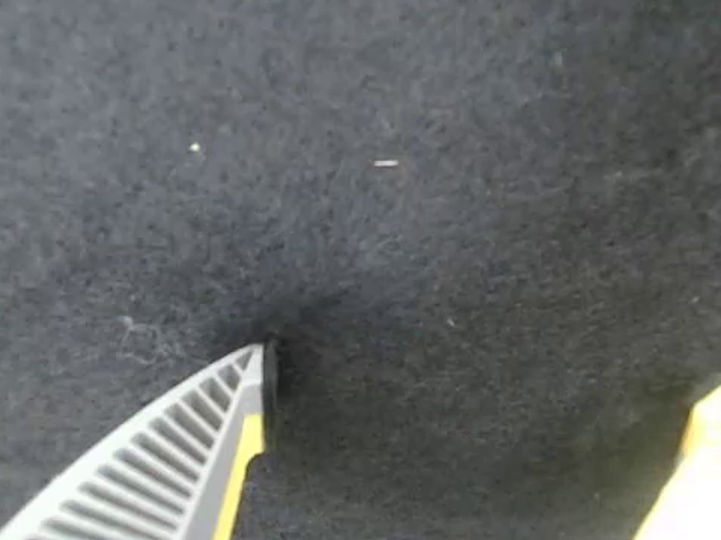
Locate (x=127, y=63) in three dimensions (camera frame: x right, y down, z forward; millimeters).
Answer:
(-34, -30, 96)

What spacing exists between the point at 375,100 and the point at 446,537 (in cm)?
9.2

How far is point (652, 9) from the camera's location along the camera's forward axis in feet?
0.321

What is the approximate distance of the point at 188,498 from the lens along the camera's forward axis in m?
0.090

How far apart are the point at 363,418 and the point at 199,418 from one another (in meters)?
0.037

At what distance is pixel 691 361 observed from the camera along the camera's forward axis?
0.127 meters

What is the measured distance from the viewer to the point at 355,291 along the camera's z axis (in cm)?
11.7

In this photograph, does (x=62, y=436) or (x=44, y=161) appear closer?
(x=44, y=161)

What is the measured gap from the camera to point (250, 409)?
109 mm

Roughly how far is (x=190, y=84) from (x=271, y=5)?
0.054ft

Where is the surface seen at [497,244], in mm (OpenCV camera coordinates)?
(22, -4, 114)

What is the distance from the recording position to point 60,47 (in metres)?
0.095

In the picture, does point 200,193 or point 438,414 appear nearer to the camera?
point 200,193

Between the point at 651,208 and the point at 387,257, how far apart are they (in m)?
0.042

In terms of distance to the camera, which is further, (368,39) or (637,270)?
(637,270)

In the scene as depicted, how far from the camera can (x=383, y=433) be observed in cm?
13.0

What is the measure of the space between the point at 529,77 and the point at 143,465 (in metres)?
0.077

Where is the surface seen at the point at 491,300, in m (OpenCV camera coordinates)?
(0.022, 0.005, 0.118)

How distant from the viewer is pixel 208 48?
0.315 ft

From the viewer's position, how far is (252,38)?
0.096 metres

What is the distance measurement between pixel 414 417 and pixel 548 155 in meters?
0.053
